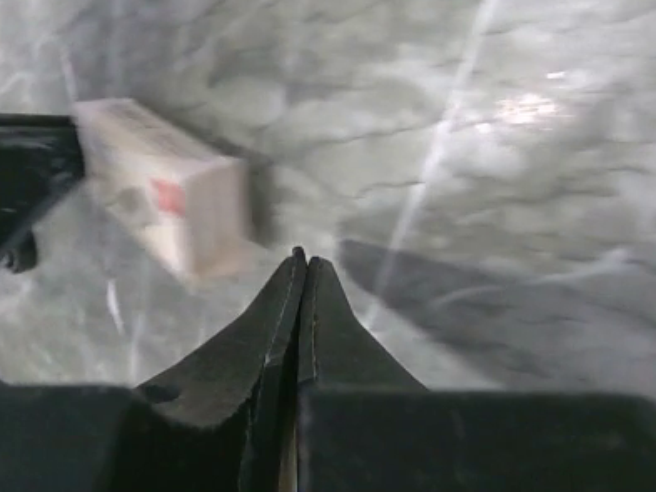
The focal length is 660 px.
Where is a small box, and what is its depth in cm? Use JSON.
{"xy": [176, 194], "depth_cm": 15.0}
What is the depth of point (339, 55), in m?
0.136
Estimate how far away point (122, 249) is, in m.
0.229
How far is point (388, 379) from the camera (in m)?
0.081
